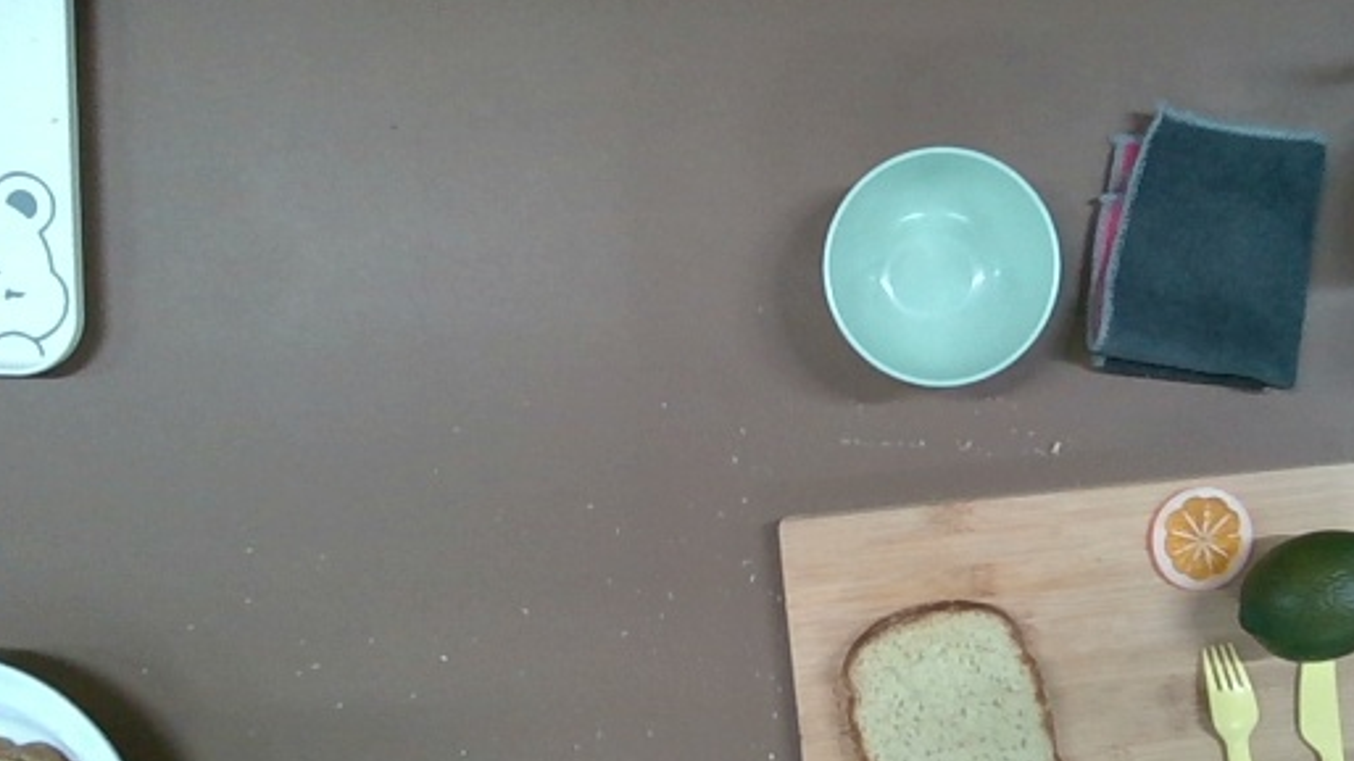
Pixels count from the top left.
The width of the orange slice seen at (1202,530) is 5.7 centimeters.
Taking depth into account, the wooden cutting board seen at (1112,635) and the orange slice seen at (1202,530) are 7.7 centimeters apart.
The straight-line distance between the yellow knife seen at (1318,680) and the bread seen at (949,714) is 20.9 centimeters.
